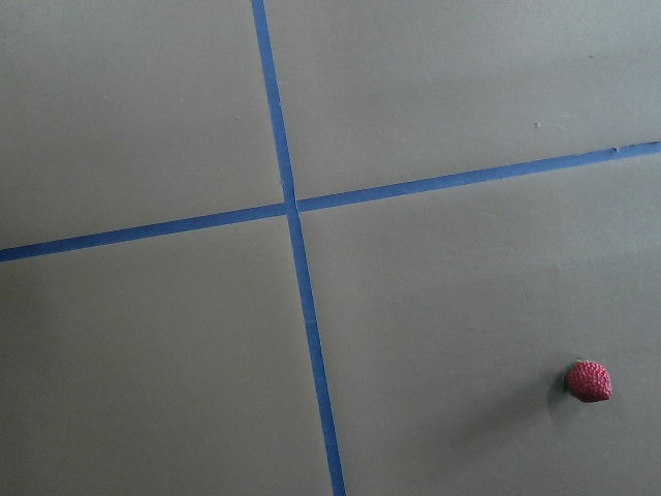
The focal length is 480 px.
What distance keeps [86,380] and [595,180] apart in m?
0.436

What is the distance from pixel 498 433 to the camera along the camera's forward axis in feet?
1.247

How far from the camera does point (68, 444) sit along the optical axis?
1.247 feet

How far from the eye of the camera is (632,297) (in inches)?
15.03

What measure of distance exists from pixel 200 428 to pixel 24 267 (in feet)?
0.626

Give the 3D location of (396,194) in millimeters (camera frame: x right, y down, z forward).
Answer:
(52, -45, 384)

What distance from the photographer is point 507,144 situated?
384 millimetres

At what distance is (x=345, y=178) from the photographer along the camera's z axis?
38.4 centimetres

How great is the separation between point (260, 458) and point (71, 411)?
6.09 inches

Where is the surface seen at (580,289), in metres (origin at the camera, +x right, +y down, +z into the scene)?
(0.199, 0.031, 0.382)

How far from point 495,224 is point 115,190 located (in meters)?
0.304

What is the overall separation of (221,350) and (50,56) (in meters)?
0.274

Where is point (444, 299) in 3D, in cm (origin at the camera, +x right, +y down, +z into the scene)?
(9.0, 3.8, 38.2)

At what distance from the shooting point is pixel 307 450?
380mm

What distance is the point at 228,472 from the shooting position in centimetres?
38.0

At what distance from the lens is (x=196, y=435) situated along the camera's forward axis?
38.0 centimetres

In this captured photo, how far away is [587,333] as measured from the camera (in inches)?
15.02

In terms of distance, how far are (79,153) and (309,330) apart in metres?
0.232
